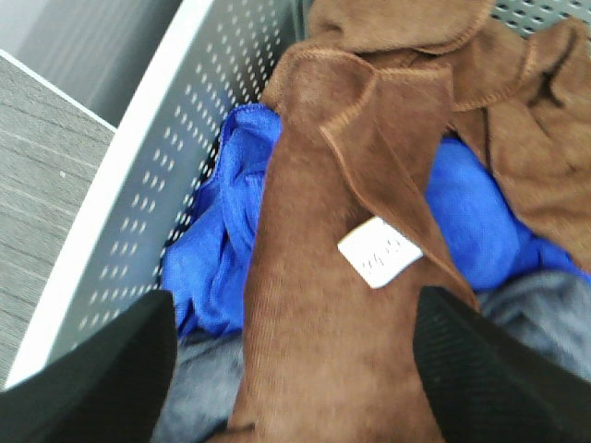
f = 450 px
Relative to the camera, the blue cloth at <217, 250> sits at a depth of 242 mm.
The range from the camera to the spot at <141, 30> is 348 mm.
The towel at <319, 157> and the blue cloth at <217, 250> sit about 74 mm from each other.
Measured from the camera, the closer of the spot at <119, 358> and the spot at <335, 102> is the spot at <119, 358>.
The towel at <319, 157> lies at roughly 221 mm from the camera.
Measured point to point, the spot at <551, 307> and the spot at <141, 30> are 330 mm apart.
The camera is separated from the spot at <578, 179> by 239 mm.
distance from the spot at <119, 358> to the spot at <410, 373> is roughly 165 mm
